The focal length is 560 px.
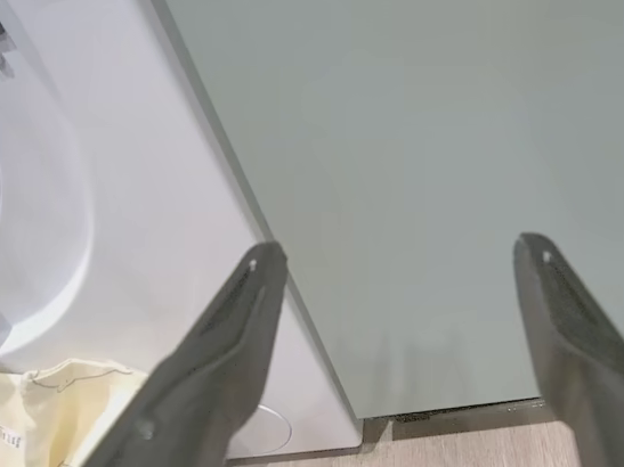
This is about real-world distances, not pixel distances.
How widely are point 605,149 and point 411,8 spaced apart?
0.143 meters

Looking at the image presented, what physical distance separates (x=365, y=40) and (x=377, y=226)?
12.6 cm

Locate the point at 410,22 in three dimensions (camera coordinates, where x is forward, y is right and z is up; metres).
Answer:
(0.265, 0.048, 0.104)

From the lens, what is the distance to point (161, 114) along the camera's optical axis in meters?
0.319

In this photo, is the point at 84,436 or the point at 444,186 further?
the point at 84,436

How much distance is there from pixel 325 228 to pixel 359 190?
0.038m

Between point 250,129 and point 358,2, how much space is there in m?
0.095

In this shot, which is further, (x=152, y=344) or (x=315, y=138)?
(x=152, y=344)

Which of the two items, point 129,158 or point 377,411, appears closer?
point 129,158

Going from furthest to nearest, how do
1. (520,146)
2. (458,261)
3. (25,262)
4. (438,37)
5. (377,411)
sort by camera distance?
(377,411)
(25,262)
(458,261)
(520,146)
(438,37)

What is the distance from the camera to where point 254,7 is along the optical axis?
0.270 meters

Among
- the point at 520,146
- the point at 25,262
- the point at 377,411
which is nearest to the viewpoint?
the point at 520,146

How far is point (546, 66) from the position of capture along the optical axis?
0.891 ft

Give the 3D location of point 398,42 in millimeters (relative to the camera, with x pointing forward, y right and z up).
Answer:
(273, 43, 96)

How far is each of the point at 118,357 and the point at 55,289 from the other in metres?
0.072

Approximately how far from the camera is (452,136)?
30.7 centimetres

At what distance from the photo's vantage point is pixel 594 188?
32.2cm

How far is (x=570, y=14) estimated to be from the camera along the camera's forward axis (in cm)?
25.1

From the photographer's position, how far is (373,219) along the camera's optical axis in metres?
0.355

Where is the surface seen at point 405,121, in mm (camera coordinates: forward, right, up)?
(304, 52, 62)

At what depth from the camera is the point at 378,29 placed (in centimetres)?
27.0

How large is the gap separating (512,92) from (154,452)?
10.52 inches

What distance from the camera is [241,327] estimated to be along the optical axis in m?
0.087
